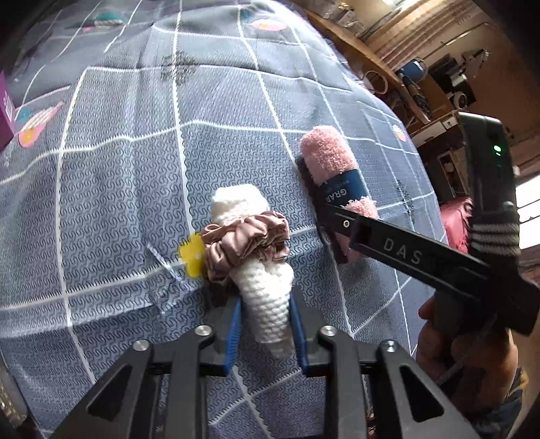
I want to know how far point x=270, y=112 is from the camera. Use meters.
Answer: Roughly 0.194 m.
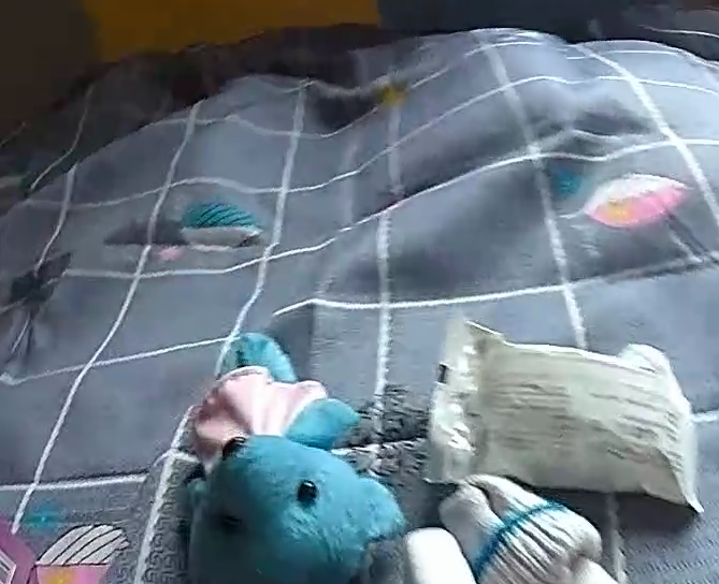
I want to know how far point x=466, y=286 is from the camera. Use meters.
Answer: Roughly 0.389 m.
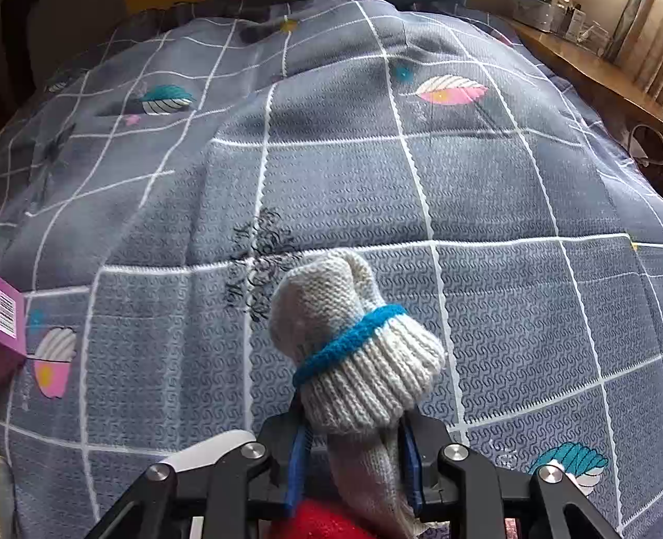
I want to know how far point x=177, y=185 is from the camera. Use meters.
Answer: Roughly 0.201 m.
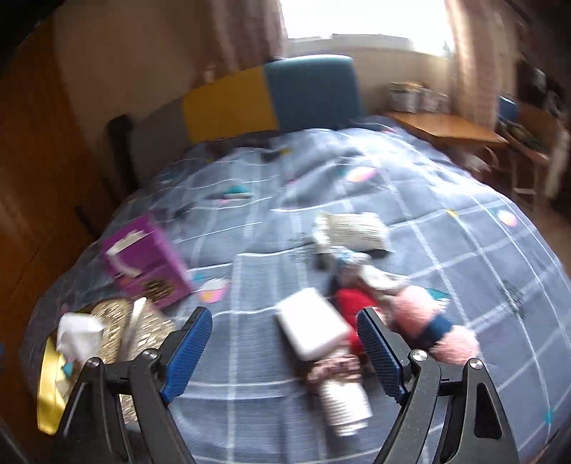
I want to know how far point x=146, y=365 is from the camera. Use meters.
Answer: Roughly 0.061 m.
